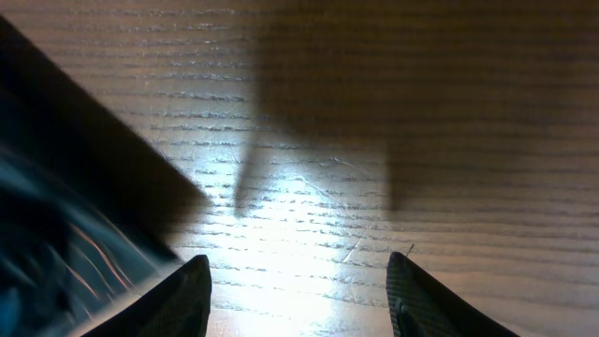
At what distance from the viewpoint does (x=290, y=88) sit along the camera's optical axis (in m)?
0.094

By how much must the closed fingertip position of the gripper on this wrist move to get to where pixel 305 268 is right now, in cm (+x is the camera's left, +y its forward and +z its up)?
(-0.4, 2.5, -0.5)

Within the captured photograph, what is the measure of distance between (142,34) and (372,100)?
0.238ft

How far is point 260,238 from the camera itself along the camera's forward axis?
116 millimetres

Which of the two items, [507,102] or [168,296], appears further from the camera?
[507,102]

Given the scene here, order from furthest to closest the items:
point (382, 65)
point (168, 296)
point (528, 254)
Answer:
point (528, 254)
point (382, 65)
point (168, 296)

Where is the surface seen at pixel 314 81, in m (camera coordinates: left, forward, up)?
(-0.005, 0.093, 0.026)

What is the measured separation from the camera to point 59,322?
0.132 meters

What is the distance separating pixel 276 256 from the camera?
0.388 ft

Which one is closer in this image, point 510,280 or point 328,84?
point 328,84

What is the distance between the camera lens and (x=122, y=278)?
0.124 meters

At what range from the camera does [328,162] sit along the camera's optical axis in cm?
10.3

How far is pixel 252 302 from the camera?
12.8 cm

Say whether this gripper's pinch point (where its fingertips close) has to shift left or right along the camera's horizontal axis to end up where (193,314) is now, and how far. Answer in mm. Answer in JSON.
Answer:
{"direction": "left", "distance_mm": 28}

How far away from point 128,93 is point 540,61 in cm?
12.6

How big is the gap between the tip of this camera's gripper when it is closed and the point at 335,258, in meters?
0.027

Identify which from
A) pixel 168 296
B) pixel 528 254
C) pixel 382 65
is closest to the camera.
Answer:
pixel 168 296

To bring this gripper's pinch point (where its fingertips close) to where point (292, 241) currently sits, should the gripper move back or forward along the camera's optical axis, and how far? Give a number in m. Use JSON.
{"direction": "forward", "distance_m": 0.020}

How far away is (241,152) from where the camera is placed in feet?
0.339

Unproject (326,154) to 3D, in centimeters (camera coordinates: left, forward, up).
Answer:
(-1.0, 10.2, 0.4)

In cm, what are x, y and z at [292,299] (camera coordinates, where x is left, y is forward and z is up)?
(0.2, 12.6, -5.5)

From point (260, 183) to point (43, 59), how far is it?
0.080 meters

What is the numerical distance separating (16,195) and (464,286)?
173 mm

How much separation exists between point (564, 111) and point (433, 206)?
48 mm

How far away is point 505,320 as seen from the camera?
12.3 centimetres

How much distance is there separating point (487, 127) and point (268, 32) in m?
0.074
